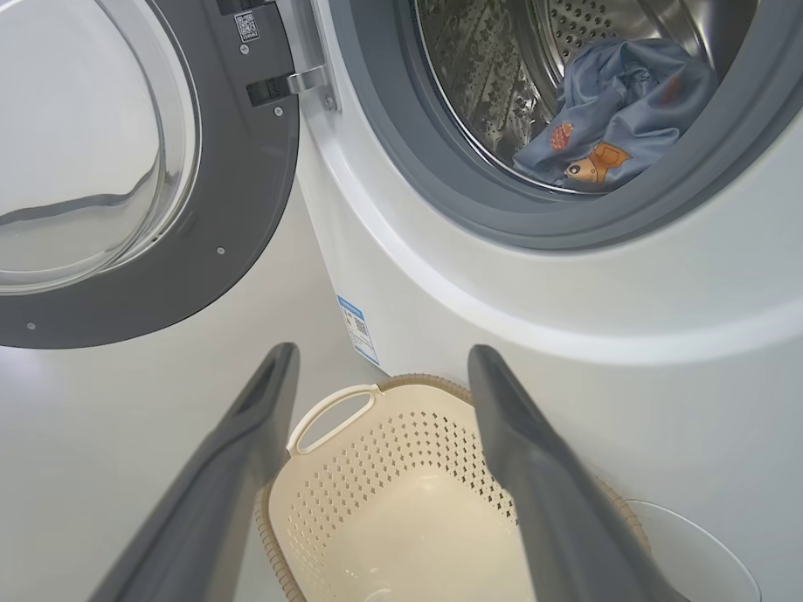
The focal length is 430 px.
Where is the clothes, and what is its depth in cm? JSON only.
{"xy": [615, 114], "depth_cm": 32.6}
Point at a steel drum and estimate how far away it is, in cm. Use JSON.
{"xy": [512, 51], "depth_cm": 60.3}
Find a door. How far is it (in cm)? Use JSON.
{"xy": [31, 148], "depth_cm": 35.8}
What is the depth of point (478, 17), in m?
0.57
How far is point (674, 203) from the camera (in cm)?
22.5
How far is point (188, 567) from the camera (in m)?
0.06
